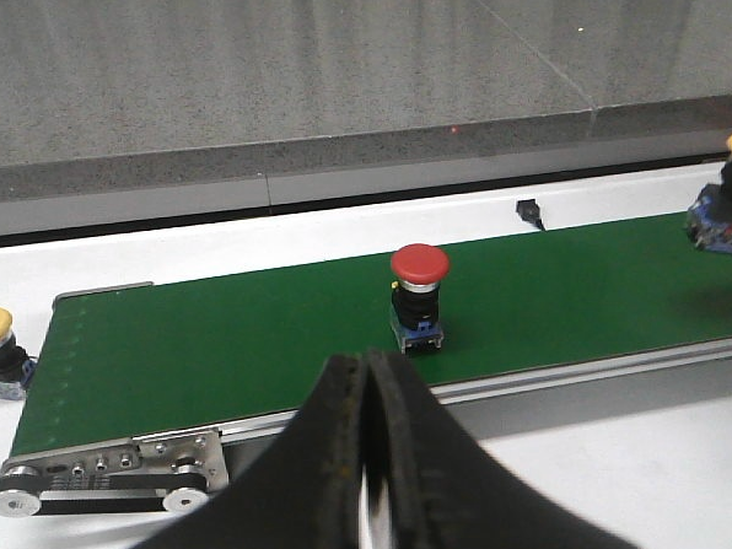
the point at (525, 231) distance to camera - 0.656 m
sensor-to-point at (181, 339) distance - 0.449 m
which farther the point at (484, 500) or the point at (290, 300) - the point at (290, 300)
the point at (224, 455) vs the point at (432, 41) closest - the point at (224, 455)
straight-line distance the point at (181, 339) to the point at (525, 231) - 0.385 m
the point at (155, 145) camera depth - 0.624 m
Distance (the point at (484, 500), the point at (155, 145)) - 0.622 m
